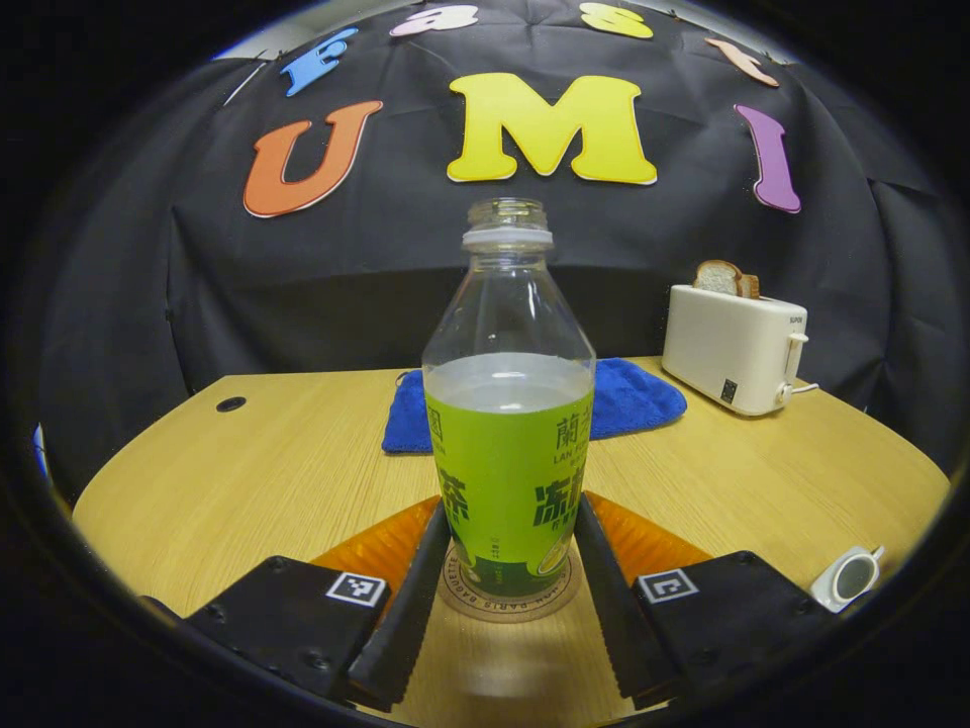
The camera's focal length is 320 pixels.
1. Is the white toaster to the right of the coaster seen at (x=505, y=610) or to the left of it, in the image?
right
2. To move the white toaster seen at (x=735, y=337) onto the spot where the bottle seen at (x=510, y=362) is, which way and how far in camera left/right, up/down and forward/back? Measure in cm.
left by 26.5 cm, down by 4.2 cm and back by 22.1 cm
3. Is the width of the bottle over 3.7 cm? Write 1 for yes and 0 for no.
1
4. Vertically in the image, from the bottle to the coaster seen at (x=505, y=610): up or down?
down
5. To head to the coaster seen at (x=505, y=610), should the blue towel seen at (x=641, y=402) move down or up in the image?
down
